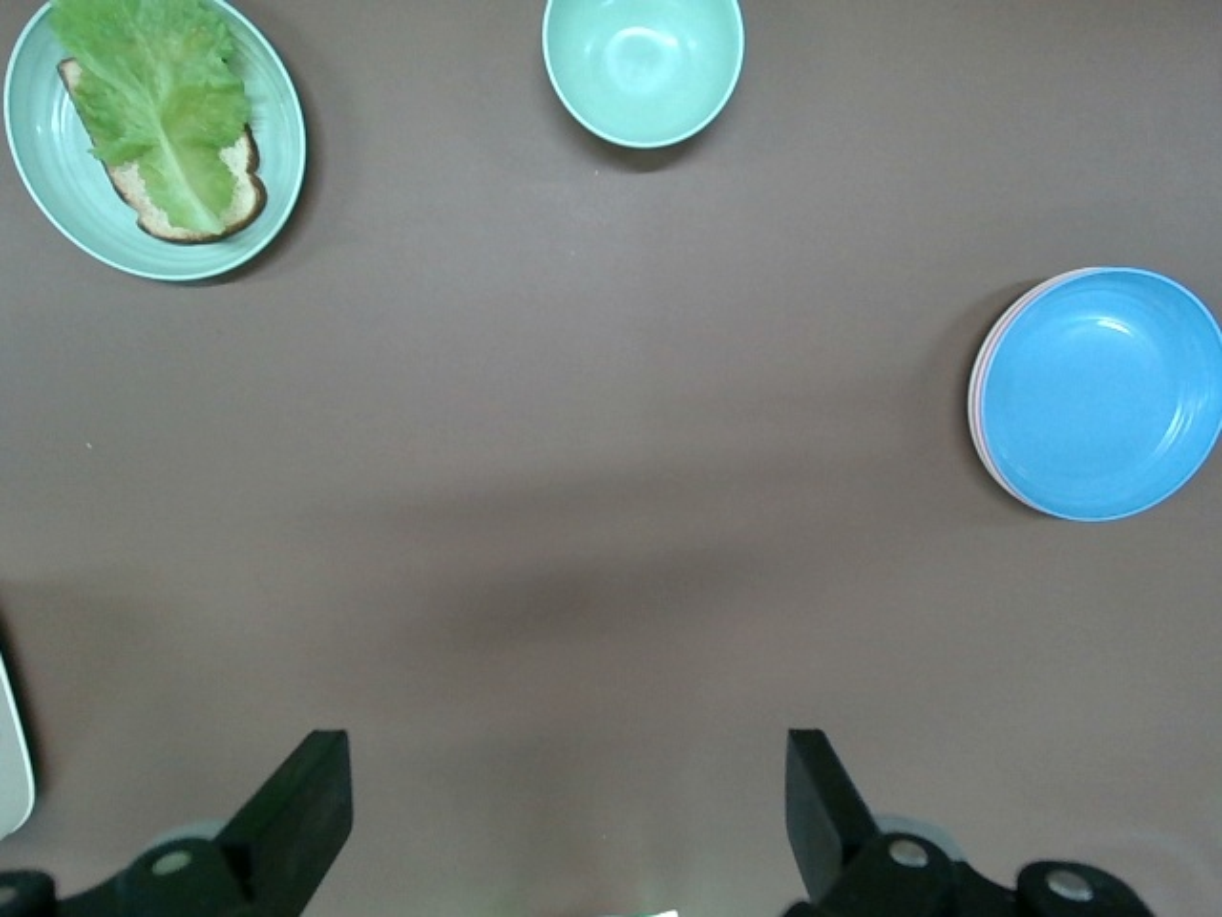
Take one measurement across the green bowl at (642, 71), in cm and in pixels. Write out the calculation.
Actual size ≈ 13.1 cm
Edge pixels: (548, 73), (739, 73)
Apparent size = 739 - 548 = 191 px
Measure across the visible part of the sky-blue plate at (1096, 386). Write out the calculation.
Actual size ≈ 20.2 cm
Edge pixels: (1096, 270), (1096, 520)
Apparent size = 520 - 270 = 250 px
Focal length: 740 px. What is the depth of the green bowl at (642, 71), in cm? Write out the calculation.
Depth = focal length * actual size / apparent size = 740 * 13.1 / 191 = 50.8 cm
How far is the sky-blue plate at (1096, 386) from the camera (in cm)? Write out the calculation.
Depth = focal length * actual size / apparent size = 740 * 20.2 / 250 = 59.8 cm
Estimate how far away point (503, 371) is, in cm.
57.7
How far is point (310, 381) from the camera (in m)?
0.571
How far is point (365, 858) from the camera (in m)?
0.657
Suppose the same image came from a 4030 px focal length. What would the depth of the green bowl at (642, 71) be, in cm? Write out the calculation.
Depth = focal length * actual size / apparent size = 4030 * 13.1 / 191 = 276.4 cm
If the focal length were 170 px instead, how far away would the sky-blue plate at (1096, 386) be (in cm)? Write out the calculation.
Depth = focal length * actual size / apparent size = 170 * 20.2 / 250 = 13.7 cm
